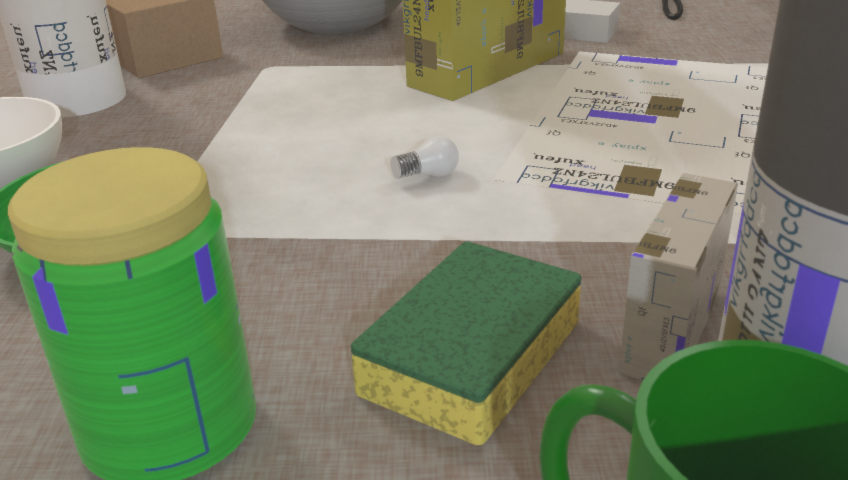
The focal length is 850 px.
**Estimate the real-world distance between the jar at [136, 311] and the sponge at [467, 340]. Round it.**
They're about 15 centimetres apart.

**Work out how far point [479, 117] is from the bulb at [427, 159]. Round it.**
13 centimetres

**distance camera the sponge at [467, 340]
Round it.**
Somewhere near 40 centimetres.

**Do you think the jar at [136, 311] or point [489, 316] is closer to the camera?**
The closer one is the jar at [136, 311].

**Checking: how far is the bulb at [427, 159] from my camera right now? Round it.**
Somewhere near 61 centimetres.

